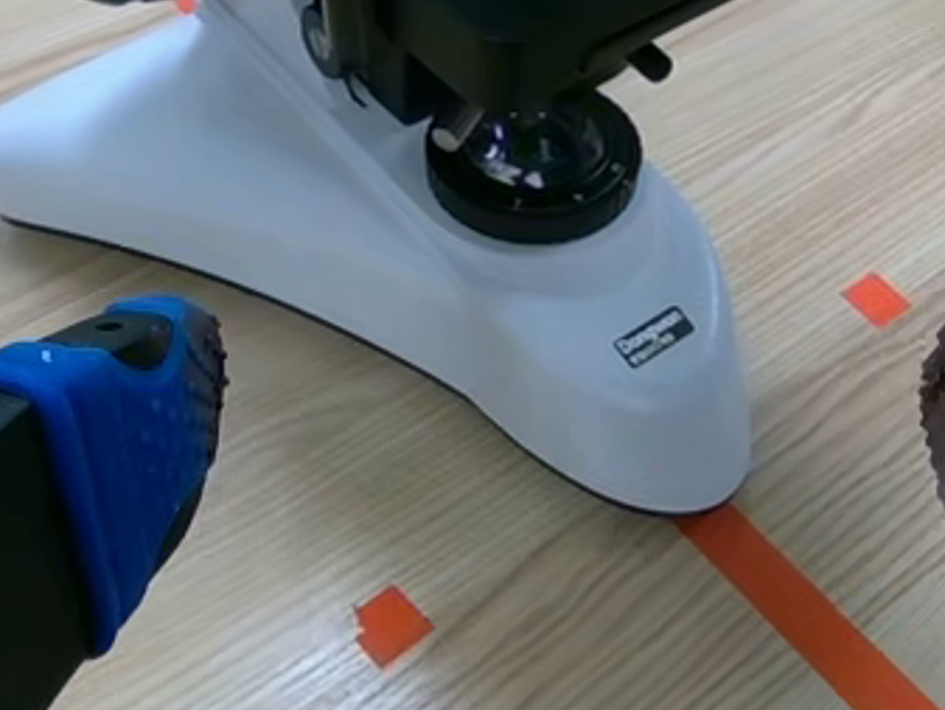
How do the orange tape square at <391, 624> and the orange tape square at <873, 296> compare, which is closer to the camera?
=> orange tape square at <391, 624>
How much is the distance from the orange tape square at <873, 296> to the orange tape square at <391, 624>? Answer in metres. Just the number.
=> 0.215
